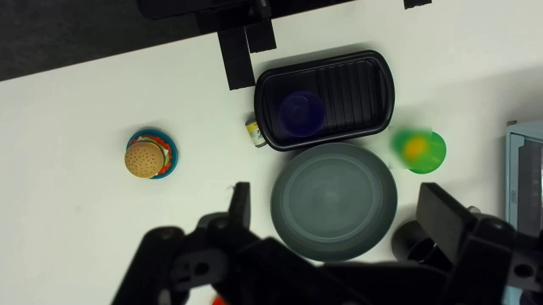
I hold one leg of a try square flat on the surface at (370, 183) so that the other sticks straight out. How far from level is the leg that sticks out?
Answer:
88°
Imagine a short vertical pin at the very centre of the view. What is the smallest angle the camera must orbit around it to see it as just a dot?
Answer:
14°
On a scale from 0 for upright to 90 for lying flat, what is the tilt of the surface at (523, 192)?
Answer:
35°
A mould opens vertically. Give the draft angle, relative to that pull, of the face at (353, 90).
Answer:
88°
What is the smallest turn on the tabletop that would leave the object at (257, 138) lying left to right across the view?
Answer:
66°
